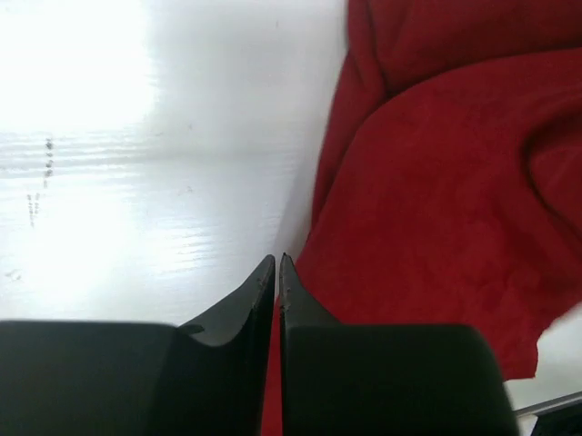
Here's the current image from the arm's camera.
For this photo, is the point at <36, 71> or the point at <497, 243> closer to the camera?
point at <36, 71>

For this photo, is the point at <150, 250> or the point at <478, 274> closer to the camera?
point at <150, 250>

For this photo, is the point at <288, 158> or the point at <174, 33> closer to the camera?
point at <174, 33>

Estimate the distance between the camera and the point at <464, 108>. Answer in centimetres. Digits only.
21.6

Distance from the point at <288, 158> to the point at <497, 243> (centimetres)? Digits only.
18.2

